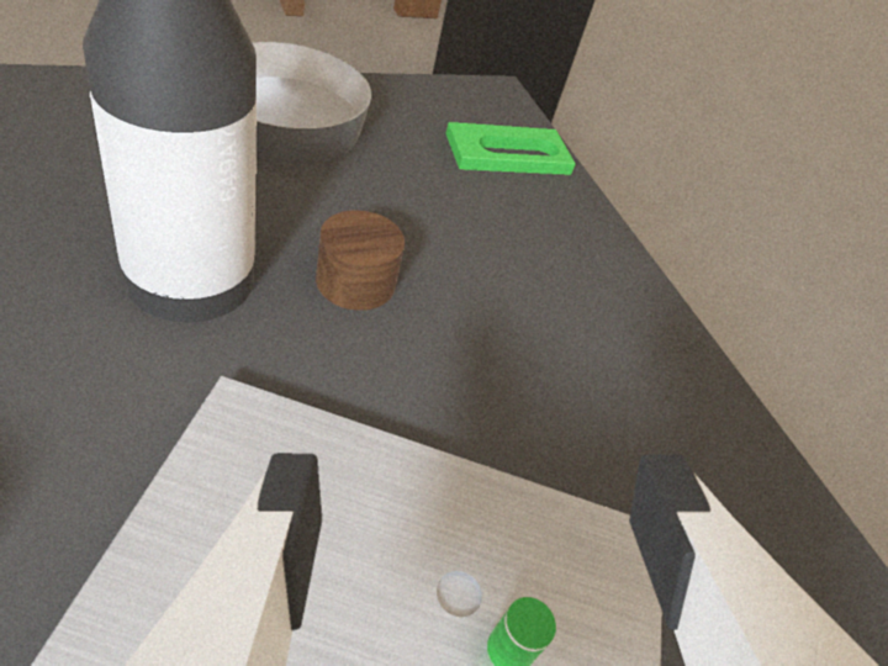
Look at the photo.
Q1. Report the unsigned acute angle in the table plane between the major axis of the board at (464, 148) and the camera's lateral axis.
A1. 13°

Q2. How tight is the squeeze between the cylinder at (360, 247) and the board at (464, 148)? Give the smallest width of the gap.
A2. 4.2 inches

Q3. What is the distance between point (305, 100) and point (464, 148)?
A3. 4.1 inches

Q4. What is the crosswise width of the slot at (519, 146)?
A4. 0.8 inches

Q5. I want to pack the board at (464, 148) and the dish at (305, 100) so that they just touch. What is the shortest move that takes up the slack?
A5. 2.2 inches

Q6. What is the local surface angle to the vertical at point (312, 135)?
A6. 6°

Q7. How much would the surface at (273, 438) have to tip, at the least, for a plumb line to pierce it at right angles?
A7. 0°

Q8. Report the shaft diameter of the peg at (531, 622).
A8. 0.6 inches

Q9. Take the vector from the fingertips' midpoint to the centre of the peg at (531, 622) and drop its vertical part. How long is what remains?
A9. 1.5 inches

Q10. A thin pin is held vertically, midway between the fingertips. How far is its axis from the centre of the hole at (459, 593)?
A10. 1.3 inches

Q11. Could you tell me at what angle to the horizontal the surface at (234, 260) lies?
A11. 90°

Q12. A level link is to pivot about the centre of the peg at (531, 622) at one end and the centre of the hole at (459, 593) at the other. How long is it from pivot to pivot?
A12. 0.9 inches

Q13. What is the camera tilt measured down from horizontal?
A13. 46°

